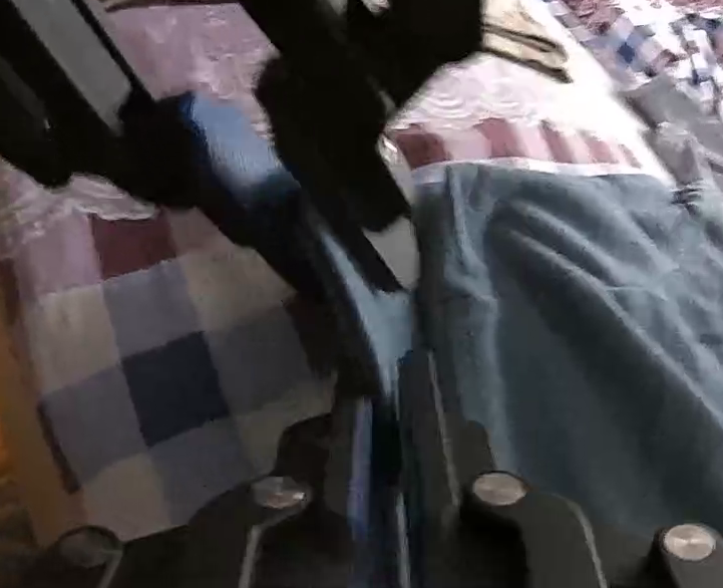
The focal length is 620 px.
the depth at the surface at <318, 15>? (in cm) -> 8.3 cm.
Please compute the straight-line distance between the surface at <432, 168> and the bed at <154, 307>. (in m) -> 0.095 m.
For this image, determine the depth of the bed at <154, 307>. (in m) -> 0.143 m.
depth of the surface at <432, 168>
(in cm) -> 18.9 cm.
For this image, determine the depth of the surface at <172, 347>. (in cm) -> 14.0 cm.
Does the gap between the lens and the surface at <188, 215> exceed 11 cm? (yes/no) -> Yes.
